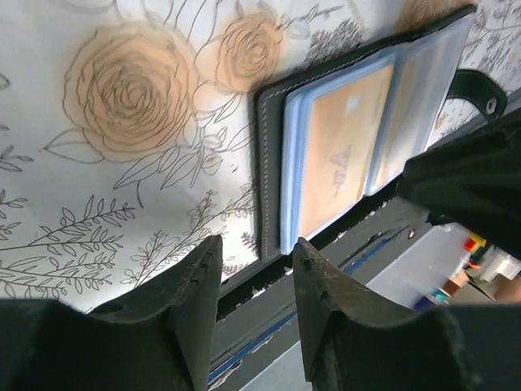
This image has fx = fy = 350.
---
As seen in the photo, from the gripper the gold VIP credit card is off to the right.
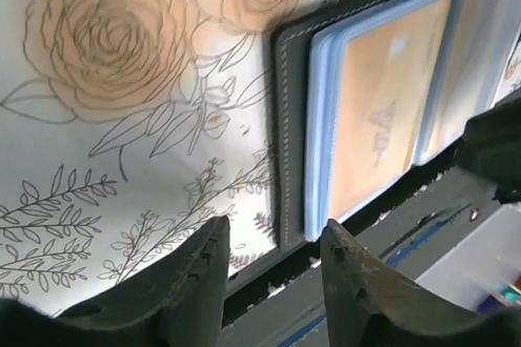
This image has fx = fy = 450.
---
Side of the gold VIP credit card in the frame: right.
